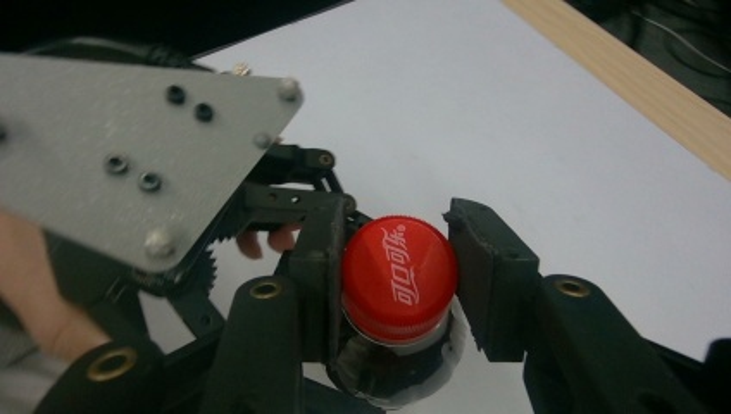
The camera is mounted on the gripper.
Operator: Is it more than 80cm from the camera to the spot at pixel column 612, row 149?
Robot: no
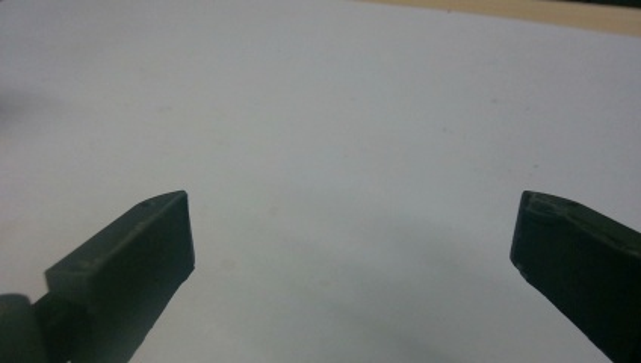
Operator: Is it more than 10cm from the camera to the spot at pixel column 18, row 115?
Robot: yes
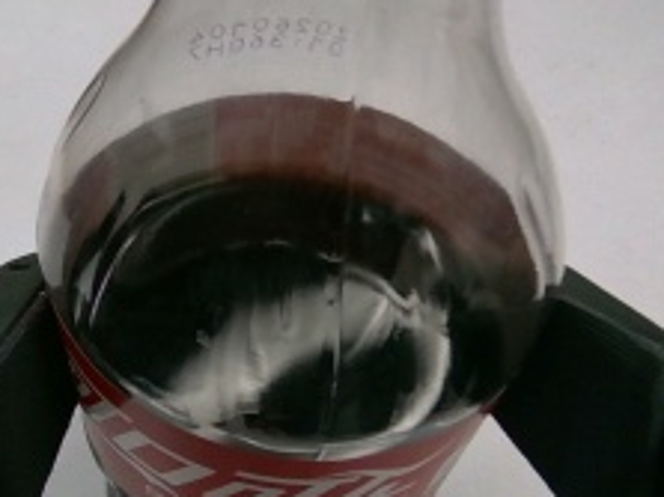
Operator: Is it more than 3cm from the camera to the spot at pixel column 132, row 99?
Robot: yes
